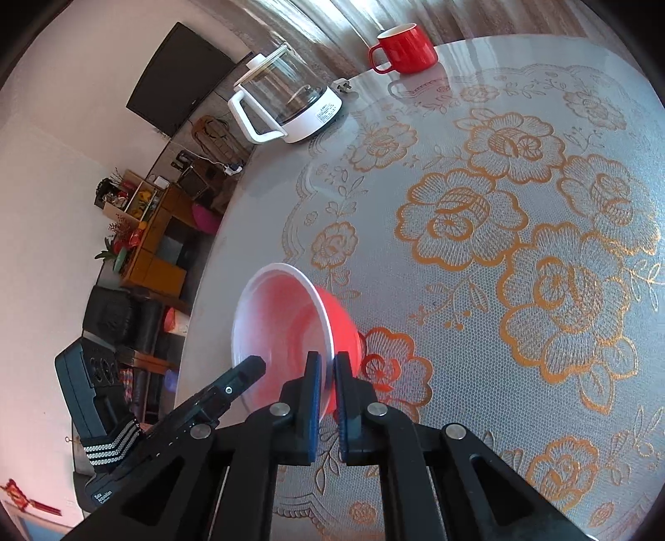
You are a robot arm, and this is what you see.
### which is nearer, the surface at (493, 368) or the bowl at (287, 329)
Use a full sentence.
Looking at the surface at (493, 368) and the bowl at (287, 329), what sits nearer the lens is the surface at (493, 368).

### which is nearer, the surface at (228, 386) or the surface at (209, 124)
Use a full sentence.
Looking at the surface at (228, 386) and the surface at (209, 124), what sits nearer the lens is the surface at (228, 386).

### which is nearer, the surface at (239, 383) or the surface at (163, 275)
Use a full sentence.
Looking at the surface at (239, 383) and the surface at (163, 275), what sits nearer the lens is the surface at (239, 383).

